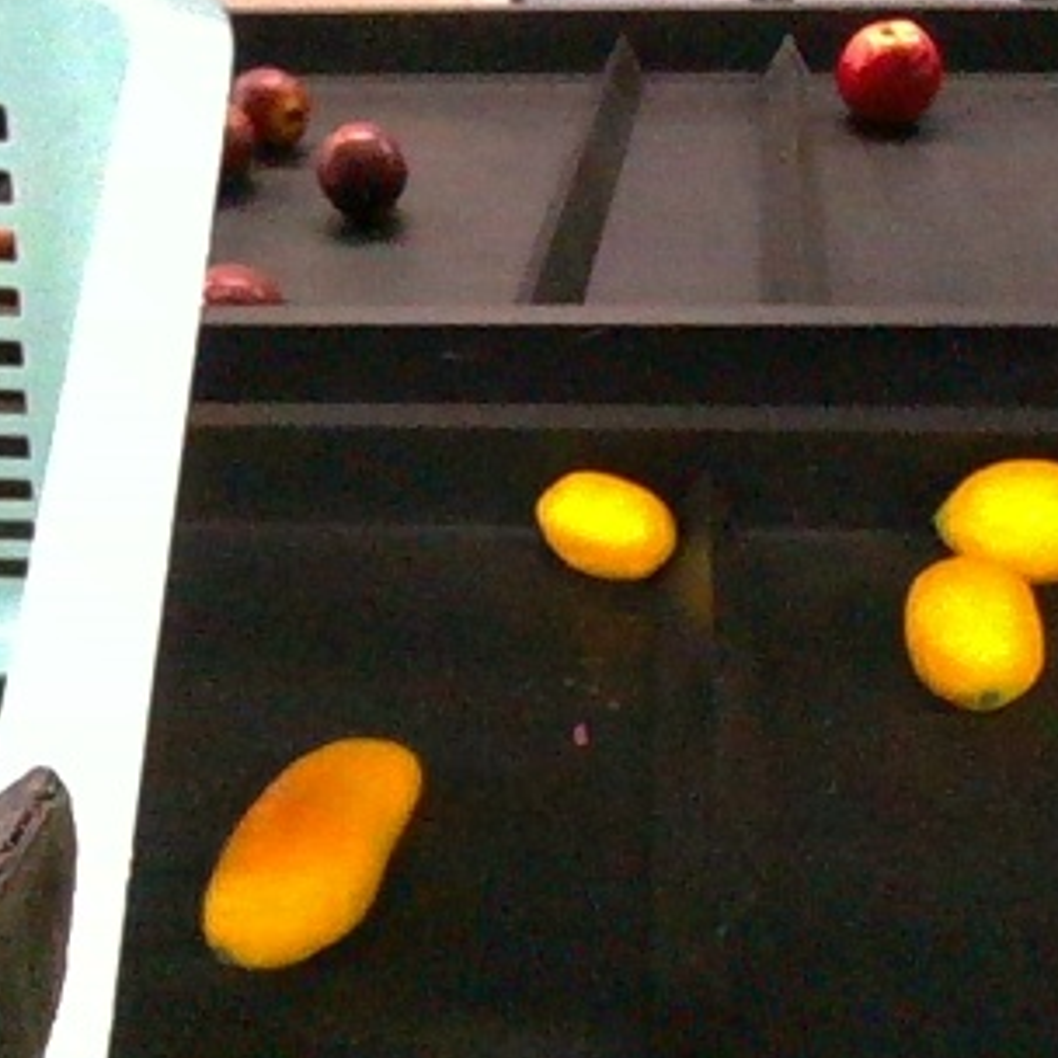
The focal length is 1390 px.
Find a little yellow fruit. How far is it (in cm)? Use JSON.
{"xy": [603, 520], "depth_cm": 73.8}
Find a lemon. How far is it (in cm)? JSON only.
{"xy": [1028, 516], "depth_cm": 72.2}
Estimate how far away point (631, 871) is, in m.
0.60
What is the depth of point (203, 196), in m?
0.22
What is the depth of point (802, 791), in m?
0.63
